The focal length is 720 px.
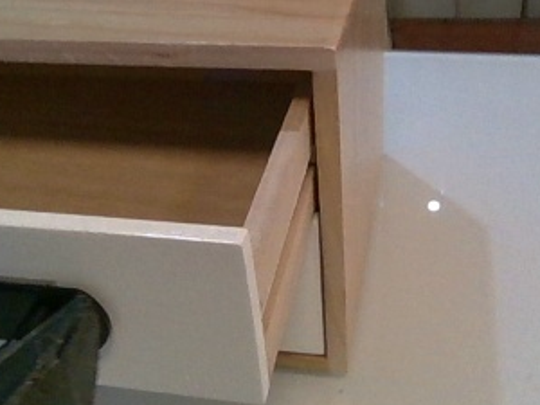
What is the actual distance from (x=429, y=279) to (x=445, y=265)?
0.068 ft

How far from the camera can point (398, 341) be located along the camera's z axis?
1.510 feet

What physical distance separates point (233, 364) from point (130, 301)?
42mm

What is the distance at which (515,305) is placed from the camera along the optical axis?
1.577 ft

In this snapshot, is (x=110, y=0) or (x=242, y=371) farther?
(x=110, y=0)

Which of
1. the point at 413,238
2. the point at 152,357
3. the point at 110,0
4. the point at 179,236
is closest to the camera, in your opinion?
the point at 179,236

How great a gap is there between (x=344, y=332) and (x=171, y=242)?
8.00 inches

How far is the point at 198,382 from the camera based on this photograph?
0.264 meters

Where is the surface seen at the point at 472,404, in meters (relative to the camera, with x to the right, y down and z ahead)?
(0.119, 0.118, 0.419)

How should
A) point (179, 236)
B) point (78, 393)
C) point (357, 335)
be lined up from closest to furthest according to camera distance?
point (78, 393)
point (179, 236)
point (357, 335)

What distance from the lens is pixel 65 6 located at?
0.373 metres

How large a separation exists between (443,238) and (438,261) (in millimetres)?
28

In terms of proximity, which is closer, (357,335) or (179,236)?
(179,236)

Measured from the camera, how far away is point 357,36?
1.243ft

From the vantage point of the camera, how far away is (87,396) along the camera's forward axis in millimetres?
98

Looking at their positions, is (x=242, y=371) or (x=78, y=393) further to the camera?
(x=242, y=371)

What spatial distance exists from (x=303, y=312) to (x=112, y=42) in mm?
178

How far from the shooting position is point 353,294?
435mm

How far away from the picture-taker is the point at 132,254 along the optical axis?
23.5 cm

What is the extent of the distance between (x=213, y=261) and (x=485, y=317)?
298mm

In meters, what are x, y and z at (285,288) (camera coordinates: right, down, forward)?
(0.007, 0.036, 0.300)

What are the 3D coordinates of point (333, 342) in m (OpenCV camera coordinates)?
(0.037, 0.080, 0.416)

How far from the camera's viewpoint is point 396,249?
0.535 metres
